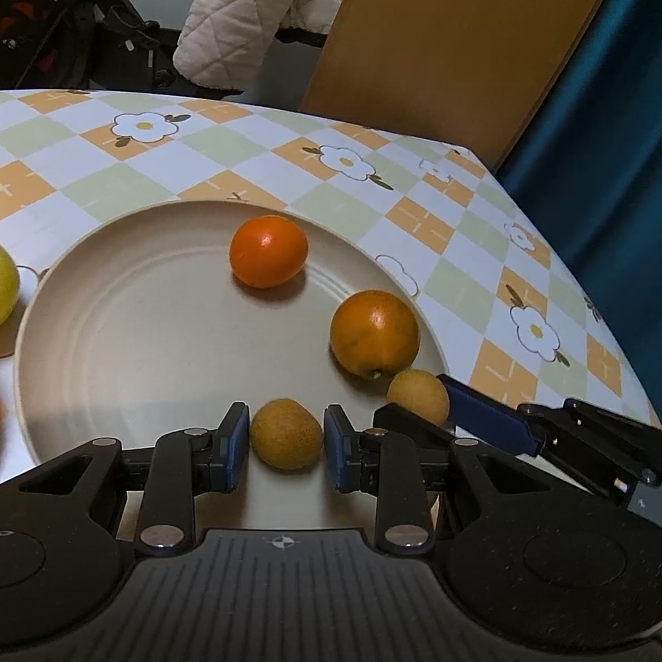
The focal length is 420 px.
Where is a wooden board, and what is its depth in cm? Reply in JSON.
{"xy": [449, 41], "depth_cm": 43.1}
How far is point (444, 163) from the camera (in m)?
0.43
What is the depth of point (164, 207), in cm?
20.5
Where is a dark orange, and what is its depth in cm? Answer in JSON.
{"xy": [270, 249], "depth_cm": 20.1}
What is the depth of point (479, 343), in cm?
25.6
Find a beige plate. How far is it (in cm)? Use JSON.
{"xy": [141, 337], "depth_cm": 18.1}
